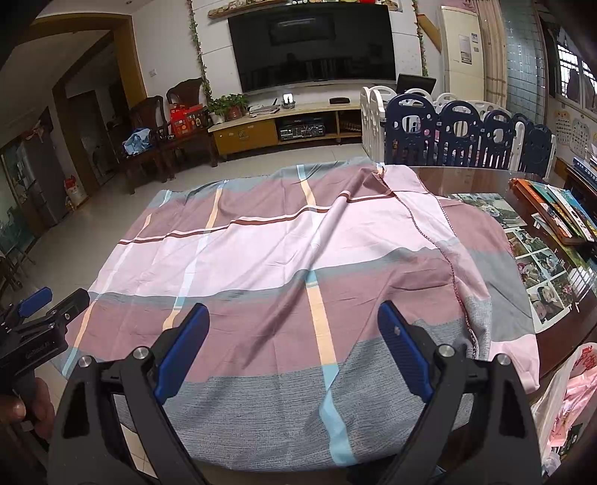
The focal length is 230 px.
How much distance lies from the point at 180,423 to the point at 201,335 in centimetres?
16.1

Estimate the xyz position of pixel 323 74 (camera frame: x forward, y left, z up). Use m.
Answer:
(1.929, -0.288, 1.760)

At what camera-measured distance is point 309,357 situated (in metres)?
0.207

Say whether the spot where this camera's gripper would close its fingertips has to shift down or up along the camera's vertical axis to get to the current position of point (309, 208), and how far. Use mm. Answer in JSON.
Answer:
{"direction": "up", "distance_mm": 95}

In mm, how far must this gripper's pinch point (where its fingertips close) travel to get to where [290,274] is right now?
166

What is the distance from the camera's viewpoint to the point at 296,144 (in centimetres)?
221.0

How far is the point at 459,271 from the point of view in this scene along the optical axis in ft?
0.771

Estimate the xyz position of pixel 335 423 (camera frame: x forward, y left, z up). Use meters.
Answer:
(0.137, -0.031, -0.141)

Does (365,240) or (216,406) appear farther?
(365,240)

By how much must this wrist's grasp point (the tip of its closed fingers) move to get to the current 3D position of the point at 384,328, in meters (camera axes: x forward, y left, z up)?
(-0.027, -0.043, -0.006)

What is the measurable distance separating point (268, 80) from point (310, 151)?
3.209 ft

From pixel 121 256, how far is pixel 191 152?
2.494 meters

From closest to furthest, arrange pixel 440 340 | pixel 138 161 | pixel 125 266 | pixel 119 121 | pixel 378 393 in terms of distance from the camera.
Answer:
pixel 378 393 → pixel 440 340 → pixel 125 266 → pixel 138 161 → pixel 119 121

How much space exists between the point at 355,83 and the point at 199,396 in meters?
2.673

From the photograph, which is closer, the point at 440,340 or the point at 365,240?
the point at 440,340

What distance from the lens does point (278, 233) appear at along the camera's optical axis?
364 mm

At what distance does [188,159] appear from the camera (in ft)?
7.957

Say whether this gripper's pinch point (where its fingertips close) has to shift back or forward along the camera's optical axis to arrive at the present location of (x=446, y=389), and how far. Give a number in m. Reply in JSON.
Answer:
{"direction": "back", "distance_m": 0.081}

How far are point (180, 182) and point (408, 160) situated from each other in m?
2.015

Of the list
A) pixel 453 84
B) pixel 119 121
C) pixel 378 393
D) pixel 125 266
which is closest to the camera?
pixel 378 393

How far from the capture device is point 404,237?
1.031 ft

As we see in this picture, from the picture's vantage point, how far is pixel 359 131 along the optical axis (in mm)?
1998

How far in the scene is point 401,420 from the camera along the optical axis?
12.8 centimetres

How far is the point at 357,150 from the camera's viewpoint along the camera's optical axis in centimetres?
192.8

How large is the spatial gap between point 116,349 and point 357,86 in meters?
2.711

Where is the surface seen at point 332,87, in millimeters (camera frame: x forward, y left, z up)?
(2025, -388, 1655)

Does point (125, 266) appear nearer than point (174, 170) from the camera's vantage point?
Yes
